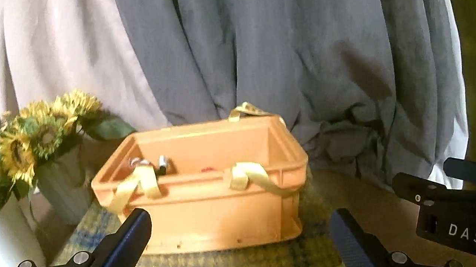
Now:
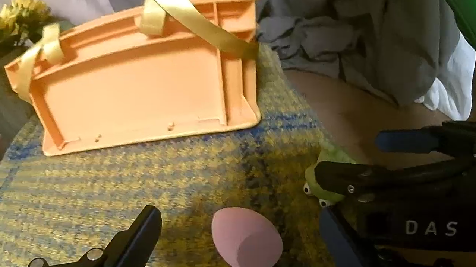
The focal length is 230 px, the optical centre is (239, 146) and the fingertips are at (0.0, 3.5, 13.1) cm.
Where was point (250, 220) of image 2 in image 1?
out of view
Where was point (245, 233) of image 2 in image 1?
out of view
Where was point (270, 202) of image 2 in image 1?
out of view
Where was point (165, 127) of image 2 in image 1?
[235, 240]
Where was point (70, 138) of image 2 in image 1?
[152, 242]
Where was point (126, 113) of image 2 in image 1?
[205, 230]
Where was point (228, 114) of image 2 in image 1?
[281, 231]
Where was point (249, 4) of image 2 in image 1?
[302, 166]
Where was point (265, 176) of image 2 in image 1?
out of view
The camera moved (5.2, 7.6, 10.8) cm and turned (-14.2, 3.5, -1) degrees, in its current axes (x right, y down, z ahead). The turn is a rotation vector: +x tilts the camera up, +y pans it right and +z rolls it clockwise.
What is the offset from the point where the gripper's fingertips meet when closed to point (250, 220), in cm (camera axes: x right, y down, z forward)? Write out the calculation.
In image 1: out of view, so can't triangulate
Estimated depth ≈ 13.1 cm
Right of the camera ≈ 0.7 cm
Down from the camera ≈ 4.4 cm
Offset = (right, down, depth) - fingertips = (0.7, 4.4, 13.1) - (0.0, 3.5, 13.1) = (0.7, 0.9, 0.0) cm
If I closed now, would that point be between the fingertips? yes
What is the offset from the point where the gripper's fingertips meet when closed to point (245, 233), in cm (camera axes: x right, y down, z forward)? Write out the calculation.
In image 1: out of view, so can't triangulate
Estimated depth ≈ 12.4 cm
Right of the camera ≈ 0.3 cm
Down from the camera ≈ 4.9 cm
Offset = (right, down, depth) - fingertips = (0.3, 4.9, 12.4) - (0.0, 3.5, 13.1) = (0.3, 1.4, -0.7) cm
If I closed now, would that point be between the fingertips? maybe
